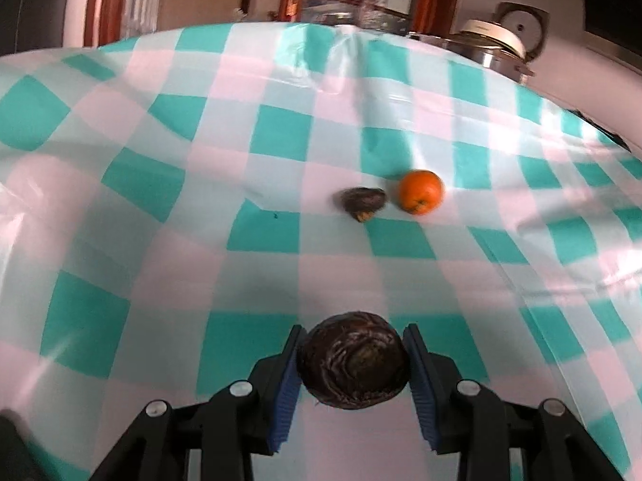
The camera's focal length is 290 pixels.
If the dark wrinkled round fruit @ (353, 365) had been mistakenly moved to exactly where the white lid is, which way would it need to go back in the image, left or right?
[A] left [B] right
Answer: A
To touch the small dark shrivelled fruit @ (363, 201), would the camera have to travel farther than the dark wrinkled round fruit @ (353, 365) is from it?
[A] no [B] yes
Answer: B
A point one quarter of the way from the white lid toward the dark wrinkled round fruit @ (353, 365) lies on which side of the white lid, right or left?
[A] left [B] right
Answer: A
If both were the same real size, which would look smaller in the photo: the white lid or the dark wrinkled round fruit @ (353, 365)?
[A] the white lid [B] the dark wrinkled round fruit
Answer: A
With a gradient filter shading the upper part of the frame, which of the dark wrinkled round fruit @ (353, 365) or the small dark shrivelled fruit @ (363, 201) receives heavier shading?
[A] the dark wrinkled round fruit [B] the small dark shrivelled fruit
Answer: B
